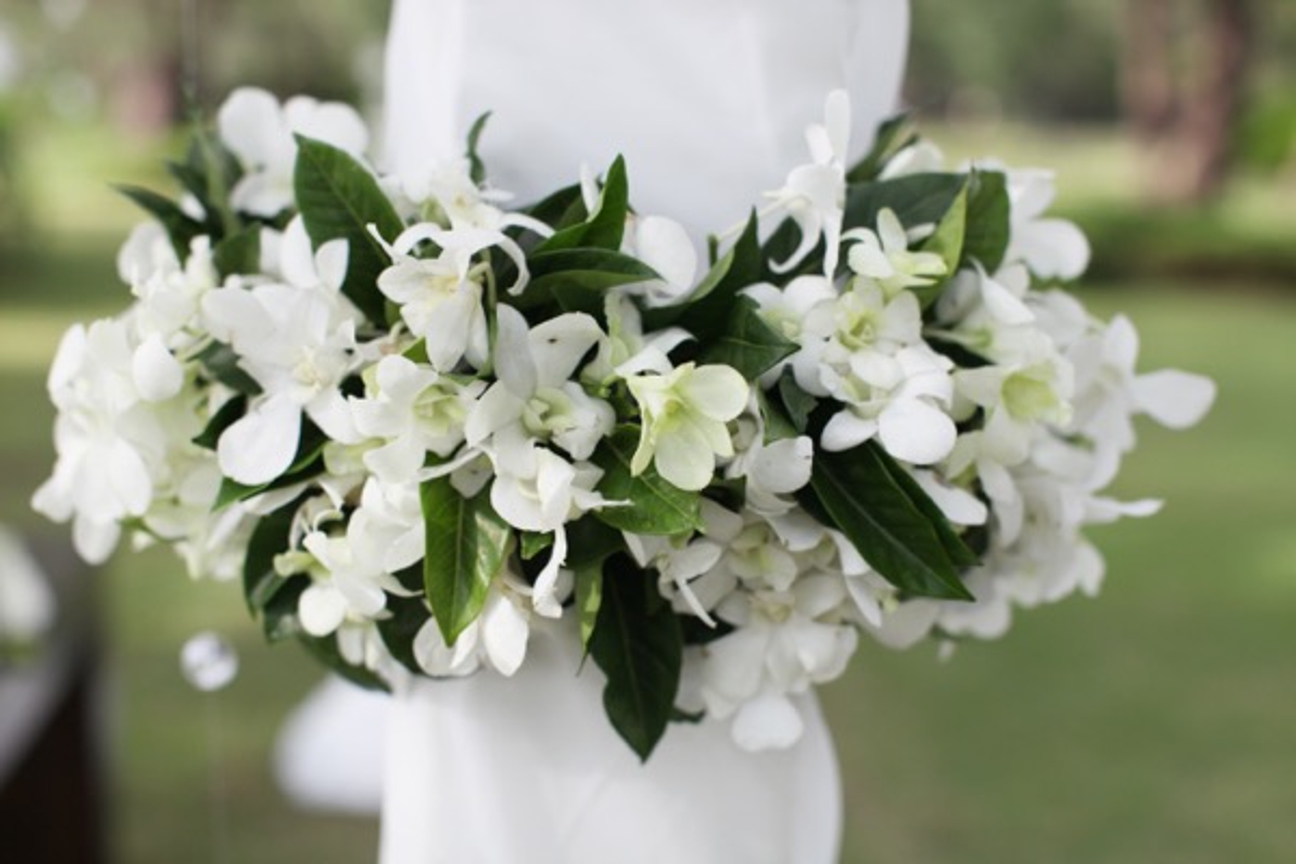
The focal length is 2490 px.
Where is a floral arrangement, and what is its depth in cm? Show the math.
Pixel: (605, 411)
Edge pixels: (52, 385), (1193, 420)
Size in pixels = sqrt((1193 - 52)^2 + (420 - 385)^2) = 1142 px
Physical size: about 32.7 cm
Depth = focal length * physical size / size in pixels = 2490 * 32.7 / 1142 = 71.3 cm
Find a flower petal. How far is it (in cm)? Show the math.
Pixel: (260, 441)
Edge pixels: (230, 478), (294, 405)
Size in pixels = sqrt((294 - 230)^2 + (478 - 405)^2) = 97 px
Physical size: about 2.8 cm
Depth = focal length * physical size / size in pixels = 2490 * 2.8 / 97 = 71.9 cm
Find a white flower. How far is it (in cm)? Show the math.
Pixel: (286, 363)
Edge pixels: (262, 482), (320, 247)
Size in pixels = sqrt((320 - 262)^2 + (482 - 247)^2) = 242 px
Physical size: about 6.9 cm
Depth = focal length * physical size / size in pixels = 2490 * 6.9 / 242 = 71.0 cm
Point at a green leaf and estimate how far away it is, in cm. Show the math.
Pixel: (638, 657)
Edge pixels: (629, 569), (646, 759)
Size in pixels = sqrt((646 - 629)^2 + (759 - 569)^2) = 191 px
Physical size: about 5.6 cm
Depth = focal length * physical size / size in pixels = 2490 * 5.6 / 191 = 73.0 cm
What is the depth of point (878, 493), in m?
0.706
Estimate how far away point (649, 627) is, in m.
0.729
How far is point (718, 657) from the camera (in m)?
0.742
